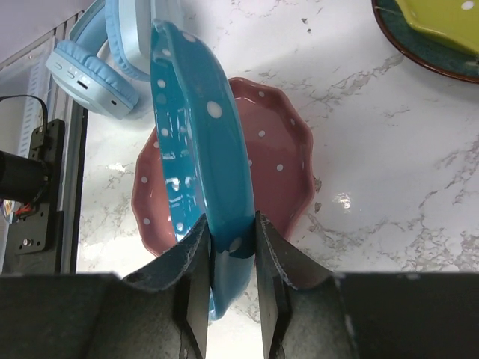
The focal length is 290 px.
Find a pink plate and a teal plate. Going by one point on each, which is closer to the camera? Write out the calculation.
Pink plate: at (281, 157), depth ≈ 26.3 cm
Teal plate: at (198, 149), depth ≈ 11.7 cm
Compare the depths: 11.7 < 26.3
Closer: teal plate
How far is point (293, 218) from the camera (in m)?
0.23
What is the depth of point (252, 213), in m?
0.13
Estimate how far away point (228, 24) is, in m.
0.35
